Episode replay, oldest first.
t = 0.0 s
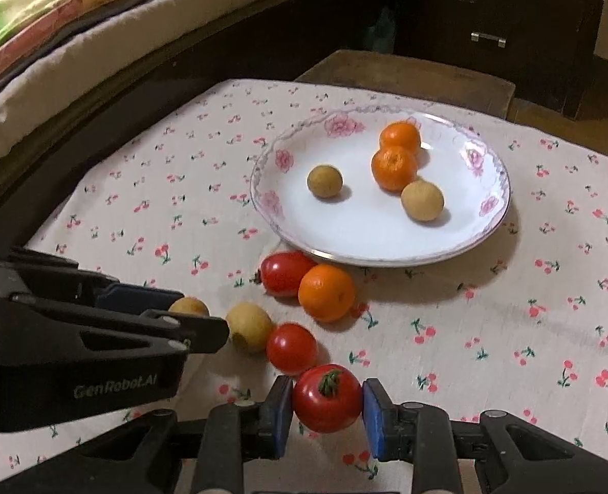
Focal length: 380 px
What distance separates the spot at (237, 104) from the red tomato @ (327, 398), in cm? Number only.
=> 39.3
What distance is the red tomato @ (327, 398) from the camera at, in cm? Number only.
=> 12.5
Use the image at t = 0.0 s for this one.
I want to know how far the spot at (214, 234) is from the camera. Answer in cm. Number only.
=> 28.7
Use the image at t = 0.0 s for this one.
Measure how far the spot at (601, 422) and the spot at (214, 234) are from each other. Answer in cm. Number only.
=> 29.3
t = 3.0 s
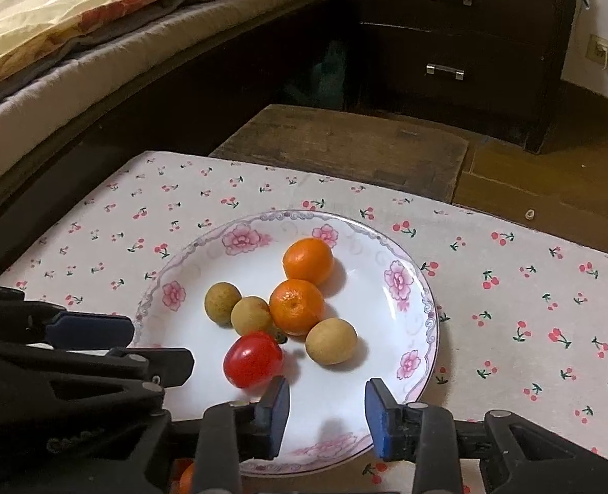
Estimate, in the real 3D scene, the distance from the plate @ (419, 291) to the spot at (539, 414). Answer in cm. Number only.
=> 11.0
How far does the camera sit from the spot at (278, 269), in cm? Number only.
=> 27.3
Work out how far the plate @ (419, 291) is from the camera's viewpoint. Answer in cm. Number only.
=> 22.1
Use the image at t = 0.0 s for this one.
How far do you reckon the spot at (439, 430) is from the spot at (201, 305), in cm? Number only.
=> 15.0
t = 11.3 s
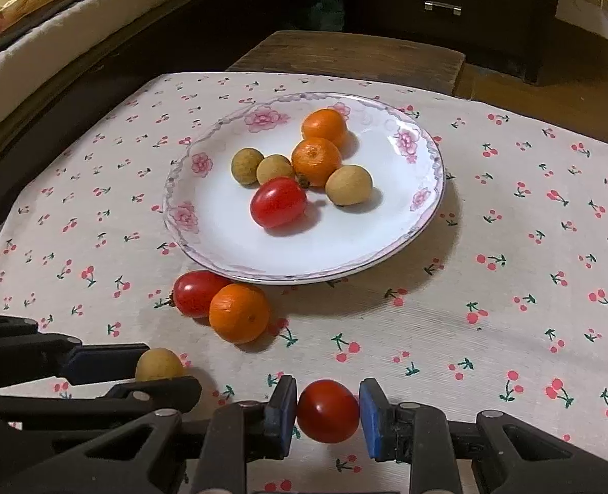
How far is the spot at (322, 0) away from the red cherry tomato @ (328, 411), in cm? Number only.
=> 96.9
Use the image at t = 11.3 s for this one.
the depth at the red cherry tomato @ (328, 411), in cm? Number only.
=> 12.4
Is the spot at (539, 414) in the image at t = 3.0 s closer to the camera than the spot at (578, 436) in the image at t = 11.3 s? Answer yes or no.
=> No.
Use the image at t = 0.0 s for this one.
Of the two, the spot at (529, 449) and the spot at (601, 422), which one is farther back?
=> spot at (601, 422)
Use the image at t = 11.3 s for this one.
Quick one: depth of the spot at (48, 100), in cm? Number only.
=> 34.7
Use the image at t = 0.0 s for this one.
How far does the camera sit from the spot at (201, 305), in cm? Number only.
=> 19.9
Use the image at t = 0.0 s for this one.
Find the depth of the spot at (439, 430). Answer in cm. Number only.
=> 7.8
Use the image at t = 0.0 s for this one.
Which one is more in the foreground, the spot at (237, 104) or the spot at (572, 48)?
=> spot at (237, 104)
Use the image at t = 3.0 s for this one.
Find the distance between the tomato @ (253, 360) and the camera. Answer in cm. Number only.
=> 20.2
